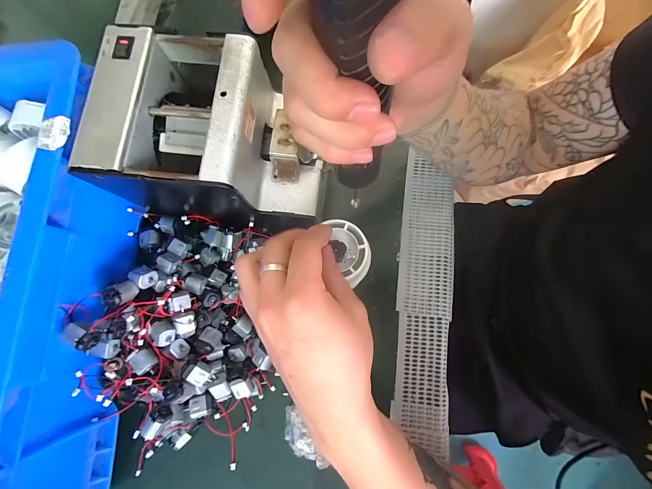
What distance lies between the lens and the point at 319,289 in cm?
18.3

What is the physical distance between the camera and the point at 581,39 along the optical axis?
1.915 feet

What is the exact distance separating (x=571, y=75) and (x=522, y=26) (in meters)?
0.67

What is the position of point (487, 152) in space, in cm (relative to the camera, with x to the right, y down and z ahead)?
(14.7, -8.4, 26.9)

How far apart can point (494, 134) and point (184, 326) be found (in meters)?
0.33

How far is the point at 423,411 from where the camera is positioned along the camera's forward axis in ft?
0.99

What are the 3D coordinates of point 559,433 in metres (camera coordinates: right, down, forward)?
(0.310, 0.252, 0.392)

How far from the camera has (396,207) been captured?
0.35 meters

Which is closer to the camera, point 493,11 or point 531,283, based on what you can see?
point 531,283

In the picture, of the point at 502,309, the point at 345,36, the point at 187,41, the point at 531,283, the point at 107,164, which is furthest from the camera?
the point at 502,309

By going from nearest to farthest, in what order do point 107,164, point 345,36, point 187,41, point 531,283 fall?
point 345,36
point 107,164
point 187,41
point 531,283

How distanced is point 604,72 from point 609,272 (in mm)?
161

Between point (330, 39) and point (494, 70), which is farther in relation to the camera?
point (494, 70)

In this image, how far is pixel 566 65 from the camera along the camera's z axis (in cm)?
57.9

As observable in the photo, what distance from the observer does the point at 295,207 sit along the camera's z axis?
27.2cm

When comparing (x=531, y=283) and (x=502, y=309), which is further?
(x=502, y=309)

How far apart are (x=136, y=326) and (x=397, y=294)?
0.26 m

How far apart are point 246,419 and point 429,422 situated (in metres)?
0.19

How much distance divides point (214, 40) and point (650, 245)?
35.9cm

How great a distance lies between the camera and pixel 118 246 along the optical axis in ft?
0.99

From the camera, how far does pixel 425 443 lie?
29.2 cm

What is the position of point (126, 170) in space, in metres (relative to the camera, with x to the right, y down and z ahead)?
(-0.147, -0.054, 0.217)

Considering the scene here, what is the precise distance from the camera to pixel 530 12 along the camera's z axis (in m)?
0.69
